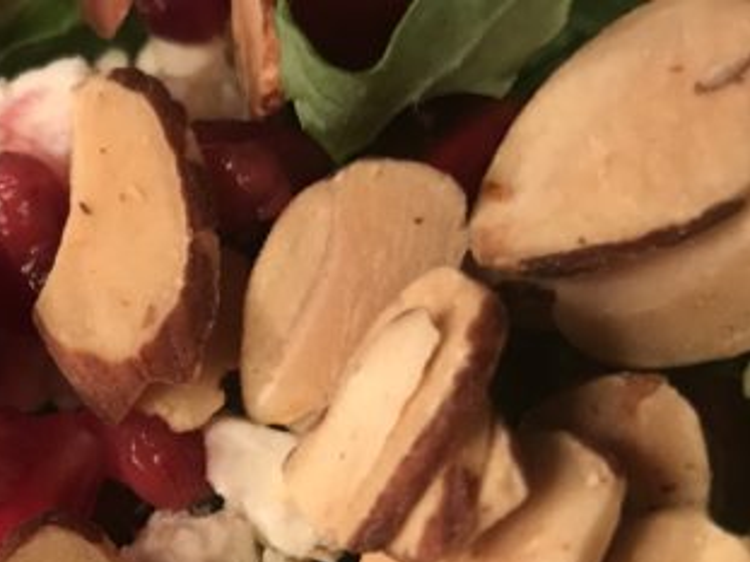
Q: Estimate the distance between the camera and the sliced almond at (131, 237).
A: 0.143 metres
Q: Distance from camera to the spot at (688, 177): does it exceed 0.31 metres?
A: no
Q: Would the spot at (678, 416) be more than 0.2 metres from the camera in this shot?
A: no
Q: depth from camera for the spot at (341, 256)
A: 0.140 metres
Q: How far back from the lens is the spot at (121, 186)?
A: 0.144 metres
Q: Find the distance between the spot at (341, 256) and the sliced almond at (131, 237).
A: 0.010 metres
